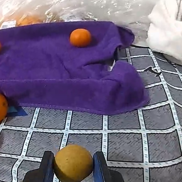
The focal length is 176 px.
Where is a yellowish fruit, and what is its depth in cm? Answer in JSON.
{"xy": [73, 164], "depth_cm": 10.8}
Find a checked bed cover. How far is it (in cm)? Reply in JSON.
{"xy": [169, 134], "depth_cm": 17.0}
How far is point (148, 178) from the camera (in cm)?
14.5
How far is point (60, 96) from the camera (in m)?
0.207
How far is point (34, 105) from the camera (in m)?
0.222
